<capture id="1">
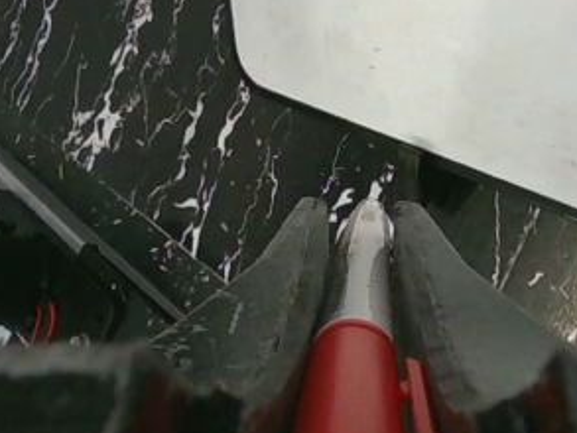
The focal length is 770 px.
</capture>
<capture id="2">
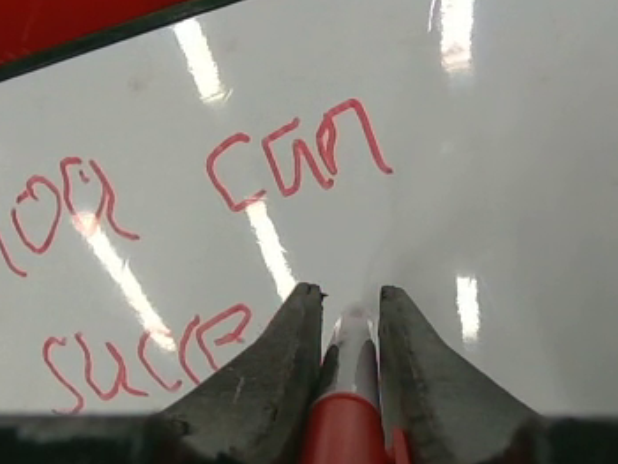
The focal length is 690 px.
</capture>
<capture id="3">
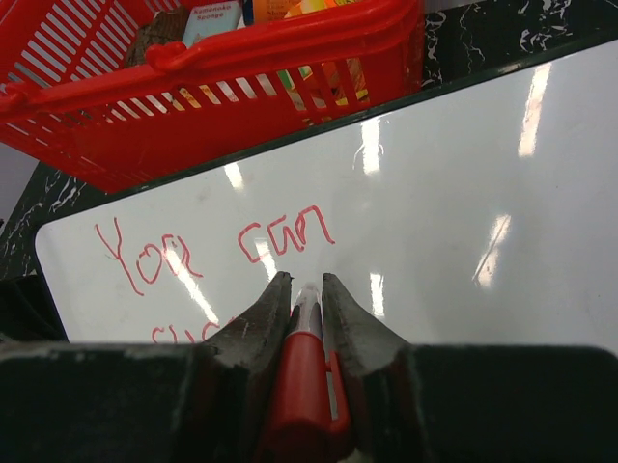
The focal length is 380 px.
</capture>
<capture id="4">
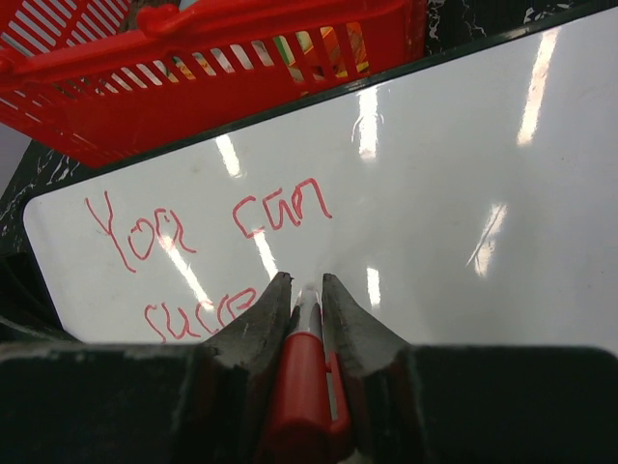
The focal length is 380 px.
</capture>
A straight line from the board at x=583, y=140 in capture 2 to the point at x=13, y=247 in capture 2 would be 204 millimetres long.
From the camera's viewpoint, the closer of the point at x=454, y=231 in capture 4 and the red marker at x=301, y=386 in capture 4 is the red marker at x=301, y=386 in capture 4.
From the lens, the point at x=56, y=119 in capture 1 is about 623 millimetres away.
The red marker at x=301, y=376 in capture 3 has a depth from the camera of 78 millimetres.
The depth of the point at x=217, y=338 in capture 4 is 85 millimetres.
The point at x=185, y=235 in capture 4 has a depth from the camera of 246 millimetres.
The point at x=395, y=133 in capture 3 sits 208 millimetres from the camera.
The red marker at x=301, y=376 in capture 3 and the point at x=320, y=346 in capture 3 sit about 21 millimetres from each other.
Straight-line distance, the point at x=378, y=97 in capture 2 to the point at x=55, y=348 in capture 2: 156 millimetres.
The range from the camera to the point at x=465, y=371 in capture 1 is 71 millimetres.
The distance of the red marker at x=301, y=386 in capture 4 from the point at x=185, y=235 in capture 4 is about 193 millimetres.
